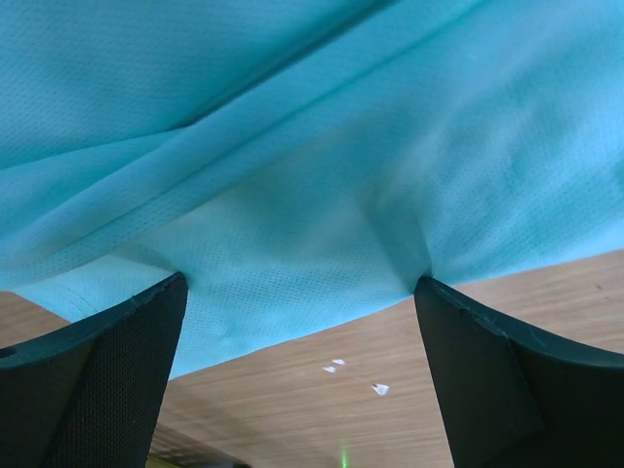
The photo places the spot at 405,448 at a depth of 12.6in.
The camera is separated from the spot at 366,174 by 4.4in.
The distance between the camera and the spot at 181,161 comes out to 4.2in.
